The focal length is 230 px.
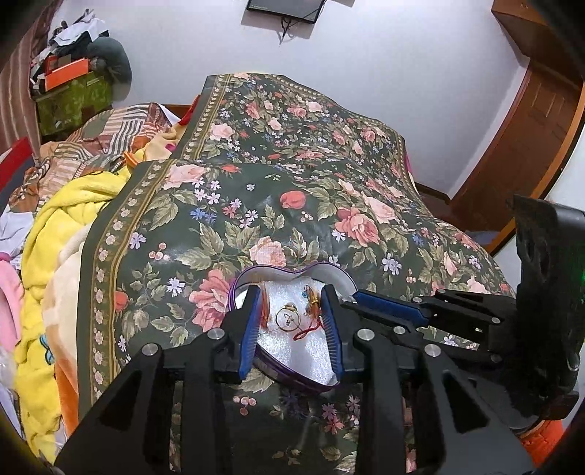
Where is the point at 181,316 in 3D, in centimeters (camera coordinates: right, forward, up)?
(-8.1, 14.1, -5.8)

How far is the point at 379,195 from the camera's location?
1.122 ft

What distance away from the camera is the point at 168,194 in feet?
0.662

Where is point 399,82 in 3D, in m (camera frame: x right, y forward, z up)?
(0.713, 1.143, 1.035)

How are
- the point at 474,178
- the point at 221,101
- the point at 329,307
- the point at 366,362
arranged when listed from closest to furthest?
the point at 366,362
the point at 329,307
the point at 221,101
the point at 474,178

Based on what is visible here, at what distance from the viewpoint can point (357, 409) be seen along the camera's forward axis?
0.431 feet

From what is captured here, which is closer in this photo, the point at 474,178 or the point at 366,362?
the point at 366,362

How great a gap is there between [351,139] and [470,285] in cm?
52.1

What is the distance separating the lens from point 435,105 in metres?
1.244

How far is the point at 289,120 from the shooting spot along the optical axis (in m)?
0.568

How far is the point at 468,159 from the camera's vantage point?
1.611m

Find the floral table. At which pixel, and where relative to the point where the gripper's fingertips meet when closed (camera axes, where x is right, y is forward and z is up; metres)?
(329, 204), offset (0.040, 0.114, 0.069)

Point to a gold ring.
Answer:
[289,318]

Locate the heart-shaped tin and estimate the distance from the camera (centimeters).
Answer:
[293, 278], 17.4 centimeters

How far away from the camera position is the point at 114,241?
0.156 m

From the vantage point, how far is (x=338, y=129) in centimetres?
60.9

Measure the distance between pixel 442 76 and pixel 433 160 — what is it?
782 mm

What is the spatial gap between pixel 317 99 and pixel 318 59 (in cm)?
71.1

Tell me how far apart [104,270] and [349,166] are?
41.6cm

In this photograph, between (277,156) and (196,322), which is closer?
(196,322)
